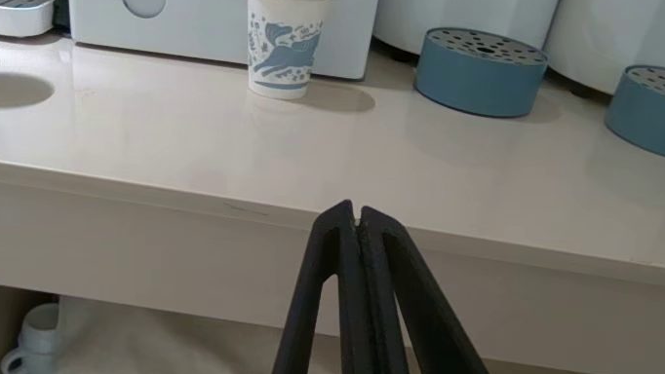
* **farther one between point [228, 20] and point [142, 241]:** point [228, 20]
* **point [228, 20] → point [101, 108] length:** 6.3 inches
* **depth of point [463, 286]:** 16.6 inches
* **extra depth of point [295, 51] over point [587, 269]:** 5.0 inches
